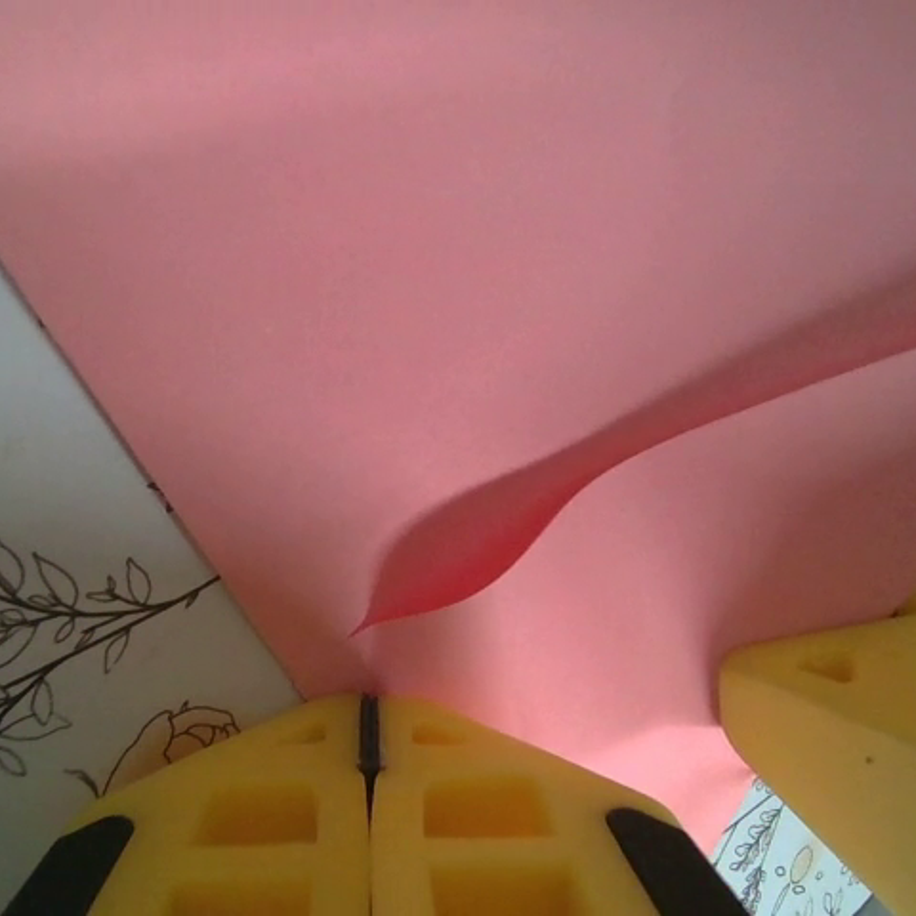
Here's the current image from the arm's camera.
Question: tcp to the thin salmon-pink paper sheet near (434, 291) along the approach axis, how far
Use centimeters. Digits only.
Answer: 1.6

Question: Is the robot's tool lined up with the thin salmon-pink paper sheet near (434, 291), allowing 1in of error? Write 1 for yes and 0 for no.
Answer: 0

